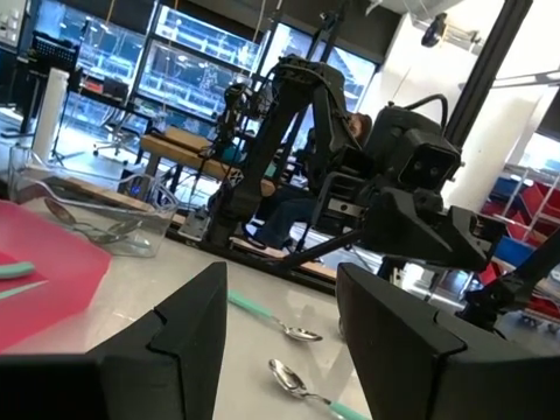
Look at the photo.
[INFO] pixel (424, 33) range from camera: 4.44 metres
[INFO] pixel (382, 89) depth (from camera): 4.68 metres
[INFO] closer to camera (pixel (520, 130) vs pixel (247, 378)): pixel (247, 378)
